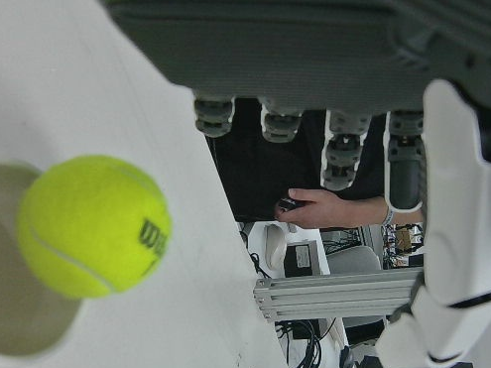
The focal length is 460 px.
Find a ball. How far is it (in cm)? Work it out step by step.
Pixel: (93, 224)
Endpoints: (73, 159), (111, 292)
Span in pixels = √((111 - 73)² + (292 - 159)²) = 138 px
Real span ≈ 6.6 cm
Depth = focal length · real span / span in pixels = 460 · 6.6 / 138 = 22.0 cm
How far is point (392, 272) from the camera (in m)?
0.642
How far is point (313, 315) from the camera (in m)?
0.685
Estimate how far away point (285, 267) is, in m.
1.101
